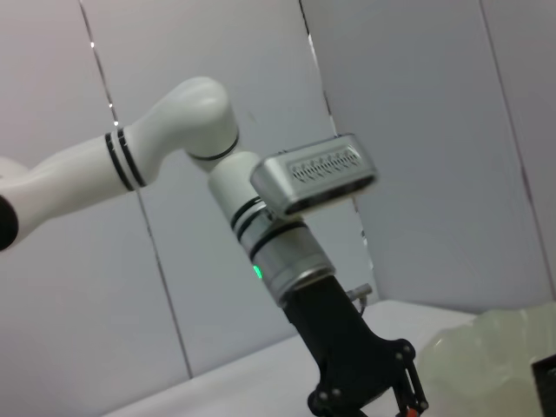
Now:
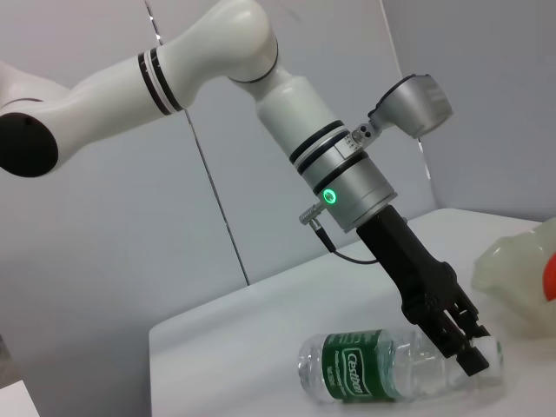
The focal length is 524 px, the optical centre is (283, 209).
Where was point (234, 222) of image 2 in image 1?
[181, 310]
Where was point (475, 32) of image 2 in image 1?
[413, 139]
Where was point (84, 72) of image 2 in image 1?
[39, 156]
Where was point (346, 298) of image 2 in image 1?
[293, 391]
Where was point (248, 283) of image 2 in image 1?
[191, 376]
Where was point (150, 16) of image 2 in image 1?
[110, 104]
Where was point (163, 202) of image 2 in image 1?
[108, 288]
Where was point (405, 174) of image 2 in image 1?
[350, 265]
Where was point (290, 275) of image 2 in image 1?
[236, 367]
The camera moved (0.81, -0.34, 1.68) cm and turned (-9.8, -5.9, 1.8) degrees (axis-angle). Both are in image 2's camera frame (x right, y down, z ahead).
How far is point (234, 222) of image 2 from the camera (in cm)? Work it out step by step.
Match in image 1: (181, 310)
Lens distortion: small
Without the rotation = (181, 310) rotated by (9.8, 5.9, -1.8) degrees = (239, 221)
Disparity in x = 239 - 234 = 5 px, too small to triangulate
Estimated depth ~ 93.6 cm
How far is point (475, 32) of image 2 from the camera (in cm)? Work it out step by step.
Match in image 1: (413, 139)
Lens distortion: small
Without the rotation = (413, 139) rotated by (9.8, 5.9, -1.8) degrees = (475, 35)
Disparity in y = 35 - 32 = 3 px, too small to triangulate
Estimated depth ~ 78.8 cm
